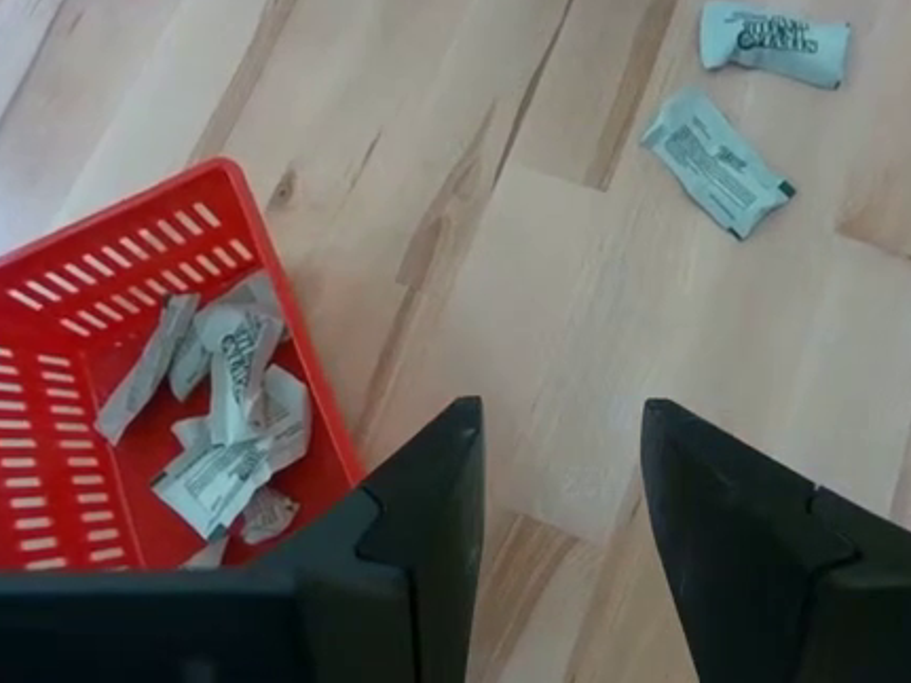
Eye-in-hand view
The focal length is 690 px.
distance left right from fingers to the red basket at 225,419?
Left by 0.107 meters.
How far must the jaws travel forward to reach the level of the red basket at 225,419?
Approximately 0.113 meters.
